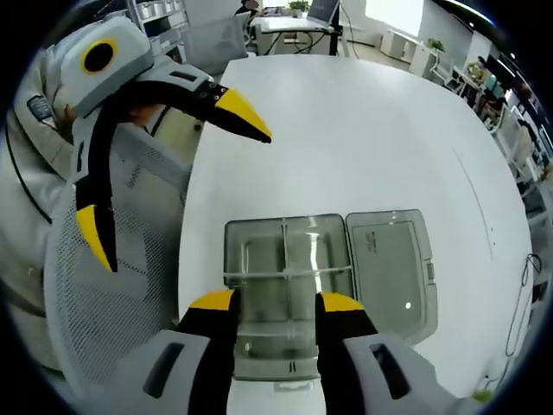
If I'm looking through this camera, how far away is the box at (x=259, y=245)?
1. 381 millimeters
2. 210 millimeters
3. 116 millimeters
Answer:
2
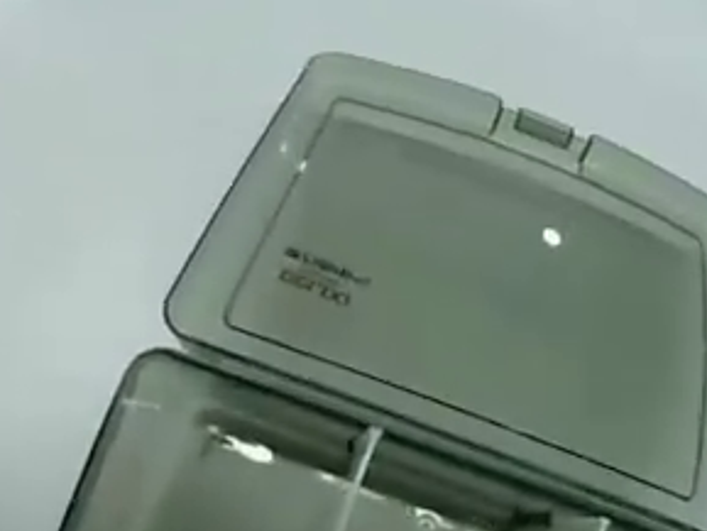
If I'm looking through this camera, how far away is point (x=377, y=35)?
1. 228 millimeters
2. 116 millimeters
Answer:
1
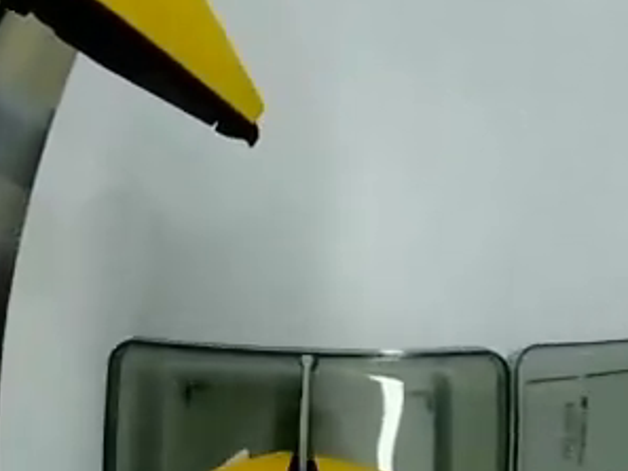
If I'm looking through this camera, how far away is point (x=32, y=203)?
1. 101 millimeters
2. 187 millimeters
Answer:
2
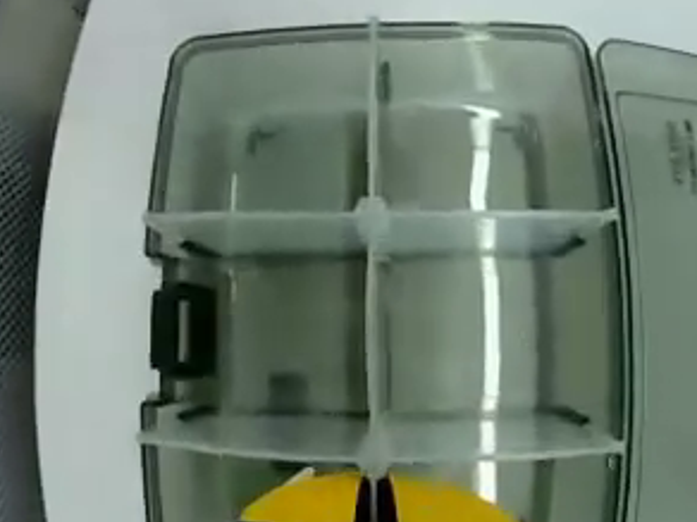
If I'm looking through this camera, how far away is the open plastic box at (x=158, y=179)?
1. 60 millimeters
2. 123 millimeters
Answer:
2
